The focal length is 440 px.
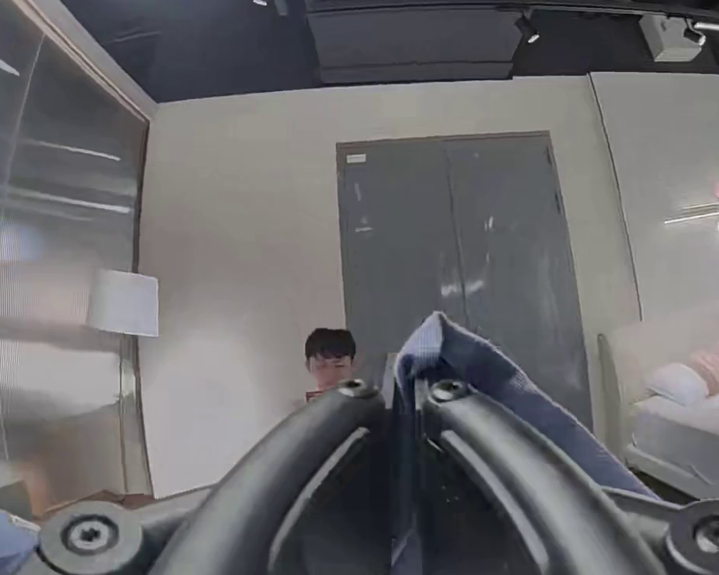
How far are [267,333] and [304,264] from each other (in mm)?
477

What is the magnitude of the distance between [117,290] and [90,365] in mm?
607

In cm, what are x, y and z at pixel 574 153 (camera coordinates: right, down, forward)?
(146.4, -86.2, 263.3)

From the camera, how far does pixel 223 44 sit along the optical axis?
2.877 meters

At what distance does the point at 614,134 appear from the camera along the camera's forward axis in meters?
2.600

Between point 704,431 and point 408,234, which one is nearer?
point 704,431

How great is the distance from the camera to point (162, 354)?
104.51 inches

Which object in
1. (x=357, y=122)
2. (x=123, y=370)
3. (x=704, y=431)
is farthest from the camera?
(x=357, y=122)

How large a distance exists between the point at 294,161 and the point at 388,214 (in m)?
0.702

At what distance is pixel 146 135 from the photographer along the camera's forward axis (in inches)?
112.05

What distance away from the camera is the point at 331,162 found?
273.4cm

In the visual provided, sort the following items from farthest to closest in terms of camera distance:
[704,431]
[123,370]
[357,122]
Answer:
[357,122]
[123,370]
[704,431]

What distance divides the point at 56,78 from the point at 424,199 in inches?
89.95

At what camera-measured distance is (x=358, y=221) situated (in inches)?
106.32

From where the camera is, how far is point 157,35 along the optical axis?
2930 millimetres

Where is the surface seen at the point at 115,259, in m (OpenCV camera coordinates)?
(-1.519, -0.094, 2.514)

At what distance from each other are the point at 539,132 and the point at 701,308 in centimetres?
166.3

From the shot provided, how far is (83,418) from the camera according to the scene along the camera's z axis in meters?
2.033

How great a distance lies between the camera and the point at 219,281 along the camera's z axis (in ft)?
8.851

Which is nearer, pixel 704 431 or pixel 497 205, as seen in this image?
pixel 704 431

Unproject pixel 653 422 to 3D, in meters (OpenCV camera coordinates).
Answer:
(1.517, 0.829, 1.987)

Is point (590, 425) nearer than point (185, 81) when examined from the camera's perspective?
Yes

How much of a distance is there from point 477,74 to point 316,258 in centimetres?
164.8
